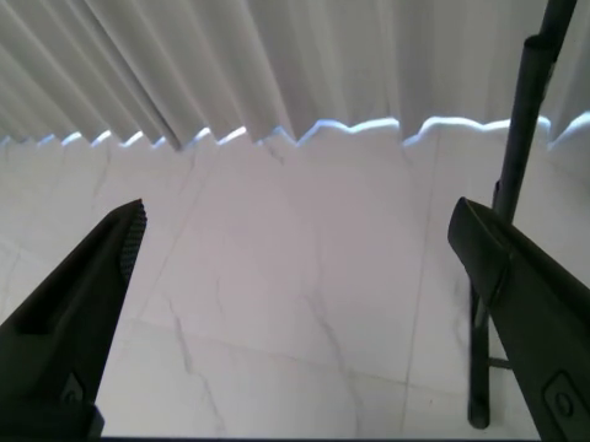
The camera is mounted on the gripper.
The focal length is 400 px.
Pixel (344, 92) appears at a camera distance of 134.3 cm.
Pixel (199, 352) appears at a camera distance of 110.8 cm.
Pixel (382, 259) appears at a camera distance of 113.7 cm.
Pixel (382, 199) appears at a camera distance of 125.9 cm.
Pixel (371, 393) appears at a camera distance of 94.2 cm.
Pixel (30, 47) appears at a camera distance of 145.2 cm.
